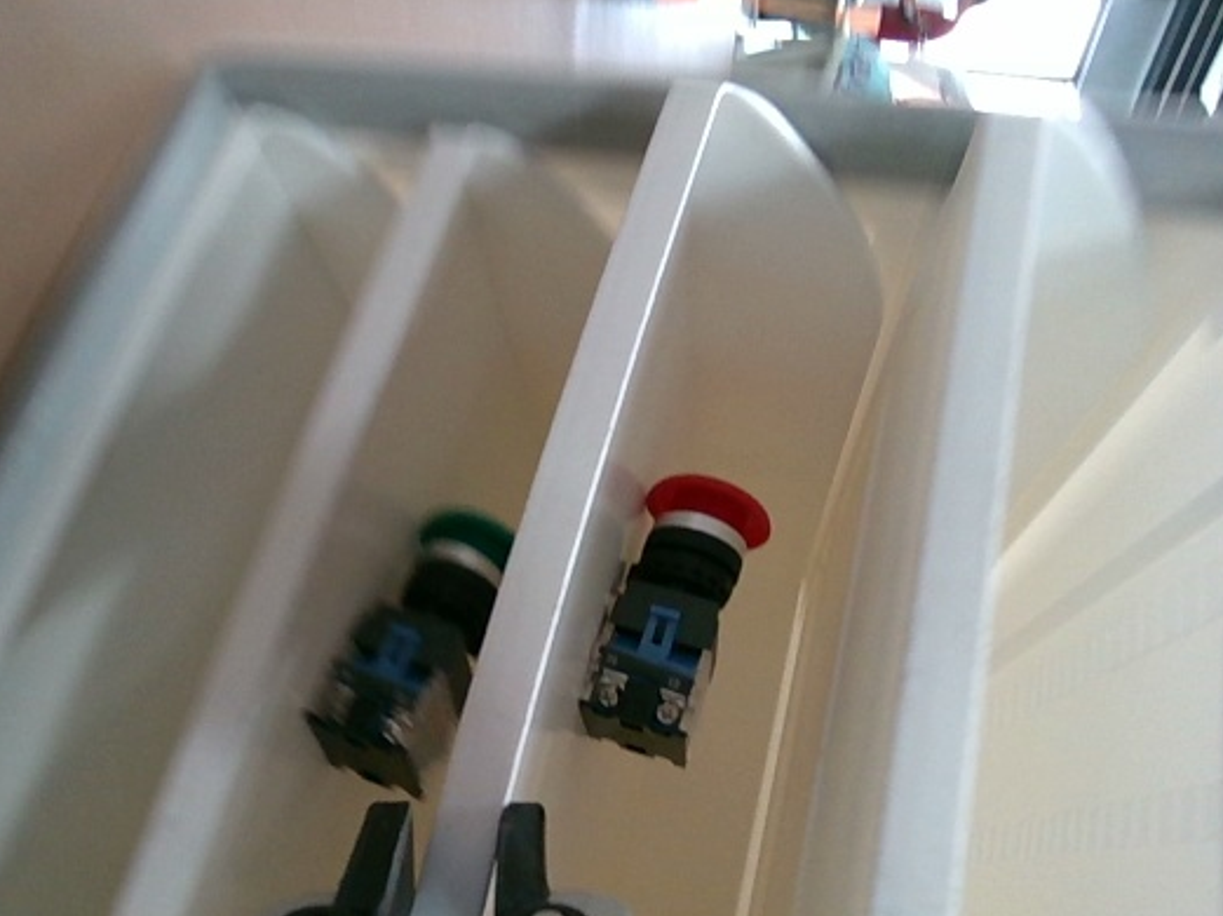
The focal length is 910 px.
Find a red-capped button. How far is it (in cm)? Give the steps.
Position in the image: (710, 496)
Edges: (654, 487), (770, 525)
Span in the image = sqrt((770 - 654)**2 + (525 - 487)**2) = 122 px
True span ~ 3.2 cm
Depth = focal length * true span / span in the image = 910 * 3.2 / 122 = 23.9 cm
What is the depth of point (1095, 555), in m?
0.273
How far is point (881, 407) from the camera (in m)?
0.217
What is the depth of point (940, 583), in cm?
15.3
